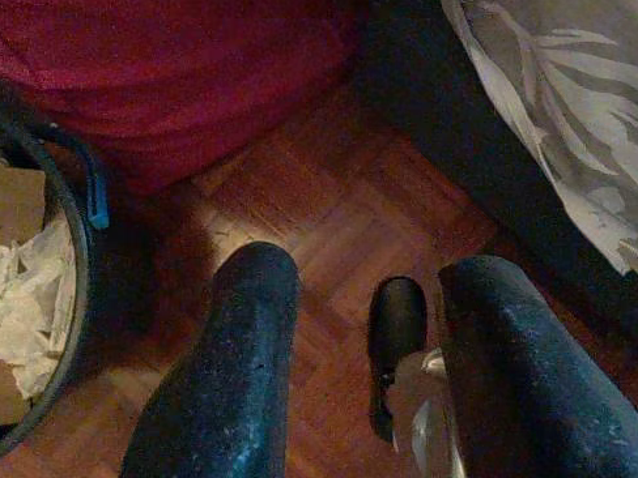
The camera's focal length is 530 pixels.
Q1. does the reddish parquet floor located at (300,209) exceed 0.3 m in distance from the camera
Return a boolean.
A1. true

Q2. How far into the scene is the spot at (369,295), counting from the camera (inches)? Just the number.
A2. 26.4

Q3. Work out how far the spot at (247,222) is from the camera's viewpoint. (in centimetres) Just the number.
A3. 67.7

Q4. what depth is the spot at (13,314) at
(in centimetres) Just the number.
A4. 54.2

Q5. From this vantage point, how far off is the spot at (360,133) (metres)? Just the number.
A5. 0.682

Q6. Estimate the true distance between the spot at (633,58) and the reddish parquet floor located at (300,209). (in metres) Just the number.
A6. 0.428

